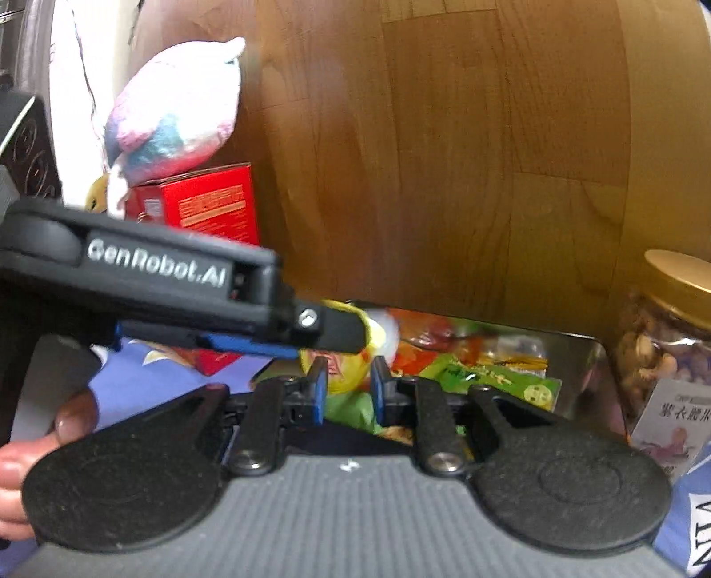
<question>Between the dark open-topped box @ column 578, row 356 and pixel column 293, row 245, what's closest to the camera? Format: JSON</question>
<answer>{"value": "dark open-topped box @ column 578, row 356"}</answer>
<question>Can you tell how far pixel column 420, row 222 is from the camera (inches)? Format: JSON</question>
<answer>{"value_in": 10}</answer>
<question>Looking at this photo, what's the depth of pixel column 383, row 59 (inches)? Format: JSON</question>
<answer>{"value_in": 8}</answer>
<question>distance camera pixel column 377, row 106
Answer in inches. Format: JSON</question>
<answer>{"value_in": 9}</answer>
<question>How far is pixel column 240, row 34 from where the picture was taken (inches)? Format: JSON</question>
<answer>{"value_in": 11}</answer>
